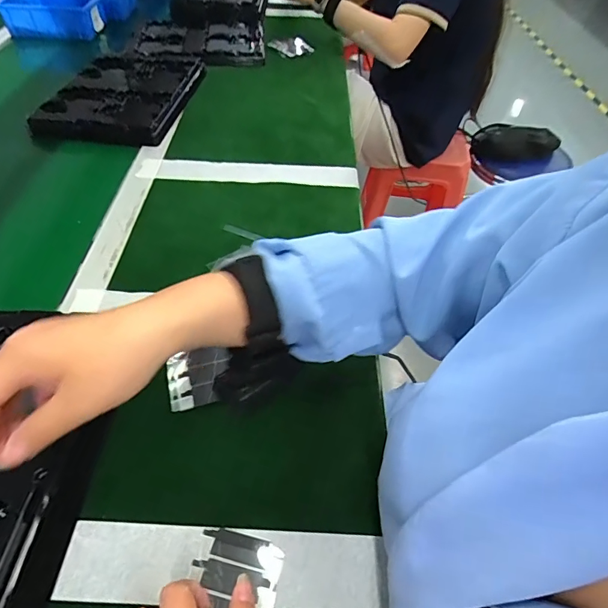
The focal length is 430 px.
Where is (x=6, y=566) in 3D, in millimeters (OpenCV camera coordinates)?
(-182, 161, 257)

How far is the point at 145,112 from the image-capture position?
0.709 m

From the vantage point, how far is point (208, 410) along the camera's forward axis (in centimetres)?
38.2

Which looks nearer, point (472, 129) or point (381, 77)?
point (381, 77)

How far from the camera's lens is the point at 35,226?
62.3 centimetres

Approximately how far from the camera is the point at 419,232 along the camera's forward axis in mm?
324

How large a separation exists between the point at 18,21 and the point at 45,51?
0.070 metres

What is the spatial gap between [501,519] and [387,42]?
1069mm

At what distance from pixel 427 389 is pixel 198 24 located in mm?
1070

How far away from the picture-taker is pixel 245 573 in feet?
1.004

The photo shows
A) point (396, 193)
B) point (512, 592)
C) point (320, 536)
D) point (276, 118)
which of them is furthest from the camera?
point (396, 193)

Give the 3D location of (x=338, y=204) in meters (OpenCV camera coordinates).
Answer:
(0.048, -0.138, 0.597)

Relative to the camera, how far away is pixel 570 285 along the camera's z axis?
0.216m

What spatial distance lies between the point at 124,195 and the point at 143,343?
397 mm

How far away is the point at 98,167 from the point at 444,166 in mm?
1012

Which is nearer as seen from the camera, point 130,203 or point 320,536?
point 320,536

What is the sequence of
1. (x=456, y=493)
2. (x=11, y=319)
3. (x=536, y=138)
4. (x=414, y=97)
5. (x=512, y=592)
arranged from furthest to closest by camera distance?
1. (x=536, y=138)
2. (x=414, y=97)
3. (x=11, y=319)
4. (x=456, y=493)
5. (x=512, y=592)

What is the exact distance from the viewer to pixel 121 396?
243mm

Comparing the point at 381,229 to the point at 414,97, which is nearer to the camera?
the point at 381,229

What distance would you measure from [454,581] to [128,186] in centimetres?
58.0

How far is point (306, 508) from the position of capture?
13.31 inches

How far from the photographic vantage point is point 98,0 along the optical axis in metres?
0.988

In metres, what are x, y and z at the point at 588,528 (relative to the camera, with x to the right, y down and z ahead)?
(0.109, 0.086, 0.164)
